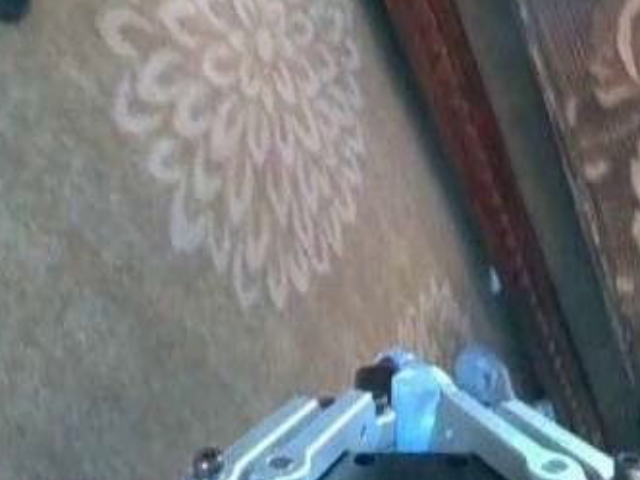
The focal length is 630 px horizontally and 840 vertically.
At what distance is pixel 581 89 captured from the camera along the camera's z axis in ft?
2.37

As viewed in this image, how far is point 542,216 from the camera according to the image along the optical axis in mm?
993

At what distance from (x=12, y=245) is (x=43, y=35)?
0.13m

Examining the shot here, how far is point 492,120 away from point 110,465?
627 millimetres

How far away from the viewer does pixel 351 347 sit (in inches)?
32.57

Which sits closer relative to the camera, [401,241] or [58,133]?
[58,133]

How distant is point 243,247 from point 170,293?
10.6 centimetres

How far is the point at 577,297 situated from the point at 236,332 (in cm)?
69.5

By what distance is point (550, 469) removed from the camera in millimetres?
138

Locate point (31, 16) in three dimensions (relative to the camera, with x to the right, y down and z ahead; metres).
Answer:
(-0.223, -0.131, 0.494)

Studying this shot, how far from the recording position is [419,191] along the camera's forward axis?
1028 mm

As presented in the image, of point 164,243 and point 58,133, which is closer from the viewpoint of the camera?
point 58,133

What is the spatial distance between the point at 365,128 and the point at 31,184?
1.670ft

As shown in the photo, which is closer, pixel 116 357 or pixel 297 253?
pixel 116 357

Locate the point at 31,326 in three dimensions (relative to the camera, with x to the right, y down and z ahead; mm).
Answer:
(-209, 46, 478)

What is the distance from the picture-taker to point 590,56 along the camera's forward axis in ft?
2.28

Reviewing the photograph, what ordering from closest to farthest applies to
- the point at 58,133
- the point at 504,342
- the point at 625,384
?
the point at 58,133 → the point at 625,384 → the point at 504,342

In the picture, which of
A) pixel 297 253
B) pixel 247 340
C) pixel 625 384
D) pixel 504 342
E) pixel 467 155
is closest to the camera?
pixel 247 340

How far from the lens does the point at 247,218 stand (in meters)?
0.68

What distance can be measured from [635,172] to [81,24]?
2.149 ft

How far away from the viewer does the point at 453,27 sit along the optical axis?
82.5 centimetres

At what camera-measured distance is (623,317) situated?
0.94m

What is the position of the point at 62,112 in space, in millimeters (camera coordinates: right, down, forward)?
(-204, -77, 510)
